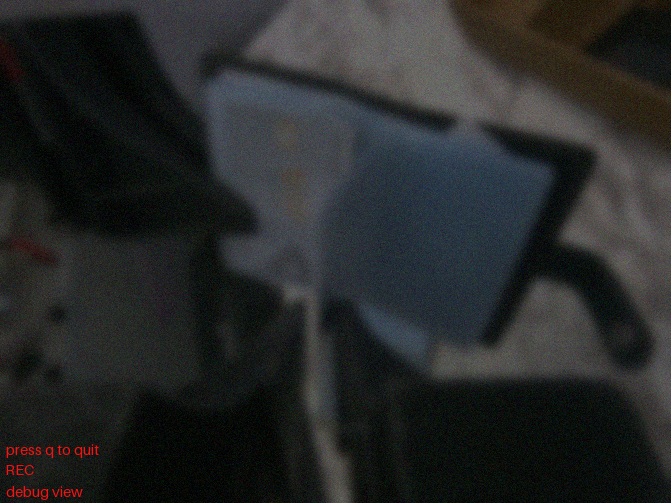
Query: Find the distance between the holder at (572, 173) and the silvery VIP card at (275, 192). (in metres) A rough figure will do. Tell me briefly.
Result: Roughly 0.11 metres.
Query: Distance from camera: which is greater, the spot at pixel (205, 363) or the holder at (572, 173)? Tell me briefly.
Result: I think the spot at pixel (205, 363).
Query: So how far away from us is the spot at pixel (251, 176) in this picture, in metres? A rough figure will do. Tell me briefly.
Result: About 0.17 metres.
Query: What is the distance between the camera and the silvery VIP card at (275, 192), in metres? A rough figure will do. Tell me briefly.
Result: 0.17 metres or so.
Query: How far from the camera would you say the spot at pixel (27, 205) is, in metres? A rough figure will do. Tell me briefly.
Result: The depth is 2.19 metres.
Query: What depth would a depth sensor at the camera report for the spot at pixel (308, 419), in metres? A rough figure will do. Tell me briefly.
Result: 0.39 metres.
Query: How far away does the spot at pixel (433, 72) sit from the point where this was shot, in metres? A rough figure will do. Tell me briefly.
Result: Around 0.40 metres.
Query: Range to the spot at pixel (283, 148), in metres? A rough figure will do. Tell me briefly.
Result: Somewhere near 0.16 metres.
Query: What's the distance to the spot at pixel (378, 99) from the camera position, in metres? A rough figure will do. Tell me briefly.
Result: The depth is 0.15 metres.
